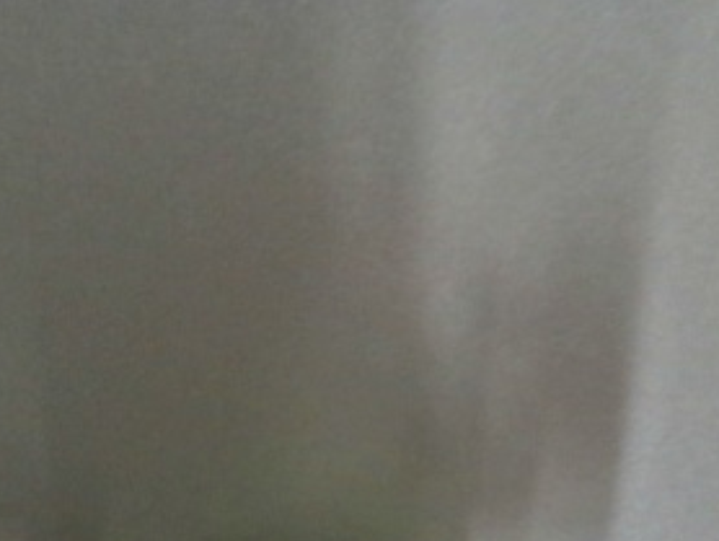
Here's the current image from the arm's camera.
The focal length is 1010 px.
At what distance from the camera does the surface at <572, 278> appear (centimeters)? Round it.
15 centimeters, roughly.
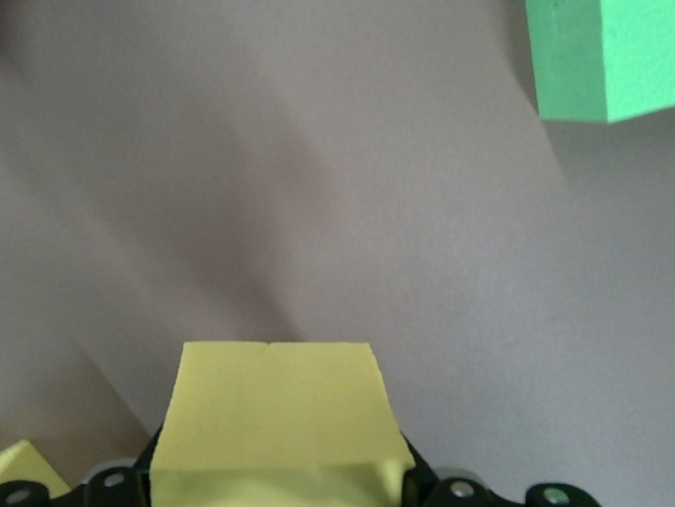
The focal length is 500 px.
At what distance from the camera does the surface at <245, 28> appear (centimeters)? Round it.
24 centimeters, roughly.
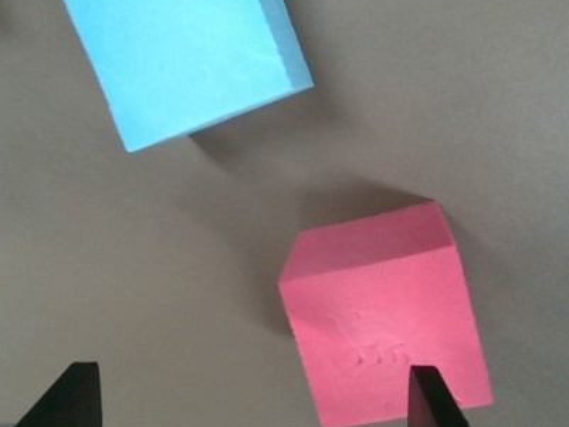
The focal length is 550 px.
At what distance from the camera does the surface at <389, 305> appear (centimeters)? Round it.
19 centimeters, roughly.
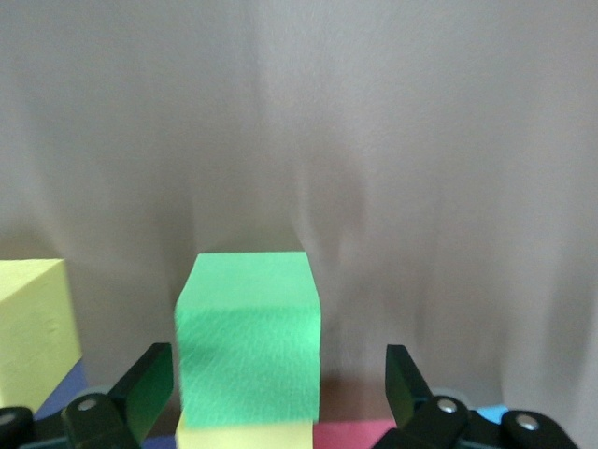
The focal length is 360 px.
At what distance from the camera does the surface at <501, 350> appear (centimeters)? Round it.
23 centimeters, roughly.
